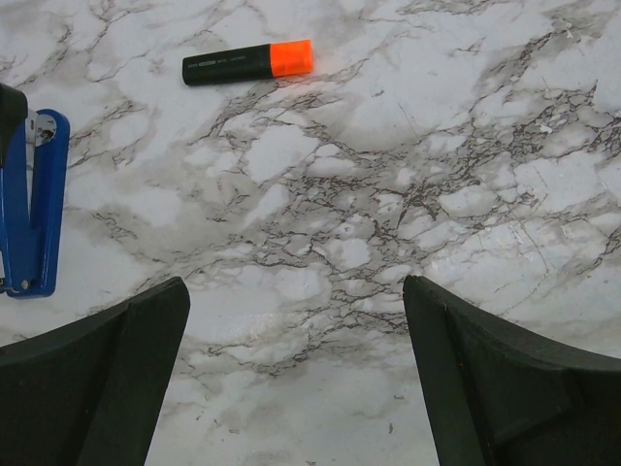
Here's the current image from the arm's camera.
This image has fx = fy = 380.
The arm must reach the blue stapler, starting from the orange cap seen at x=289, y=57; which direction across the image is that, left or right?

left

Which side of the blue stapler is its far side from the gripper, right or left, as the camera sees it?

left

